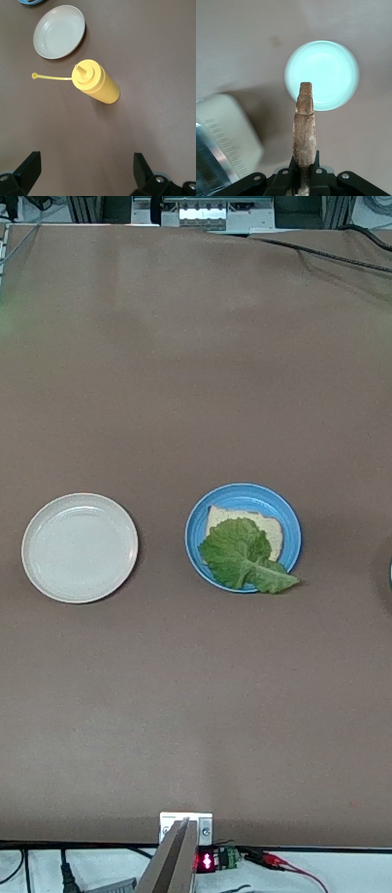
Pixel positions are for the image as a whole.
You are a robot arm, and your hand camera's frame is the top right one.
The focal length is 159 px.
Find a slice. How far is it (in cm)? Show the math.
Location: (304, 130)
Edge pixels: (293, 138), (315, 138)
Span in pixels = 315 - 293 = 22 px
True span: about 2.0 cm
Distance from the camera = focal length * true span / span in pixels = 159 * 2.0 / 22 = 14.5 cm
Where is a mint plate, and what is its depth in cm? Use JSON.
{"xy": [321, 75], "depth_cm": 46.7}
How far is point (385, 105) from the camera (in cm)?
51.1
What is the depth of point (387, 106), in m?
0.512
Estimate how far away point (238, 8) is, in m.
0.412
